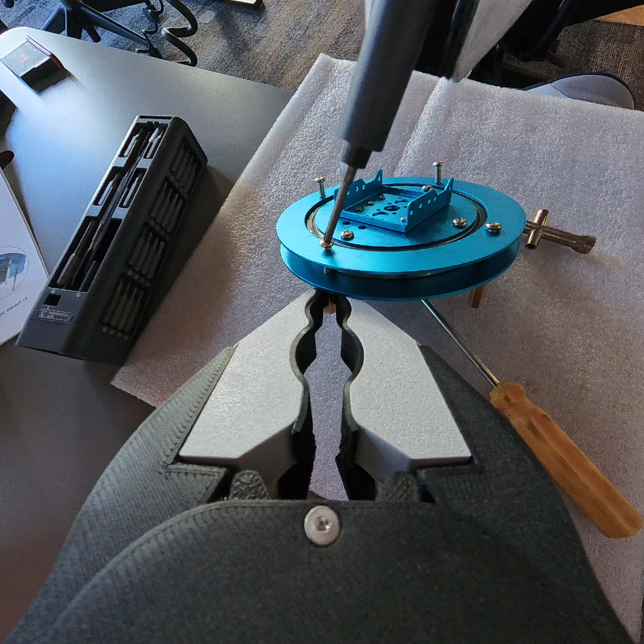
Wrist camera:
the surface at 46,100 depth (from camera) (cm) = 30.0
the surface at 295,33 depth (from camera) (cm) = 141.8
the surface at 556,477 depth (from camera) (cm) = 13.2
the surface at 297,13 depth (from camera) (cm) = 146.9
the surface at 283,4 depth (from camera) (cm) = 150.9
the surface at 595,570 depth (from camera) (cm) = 12.8
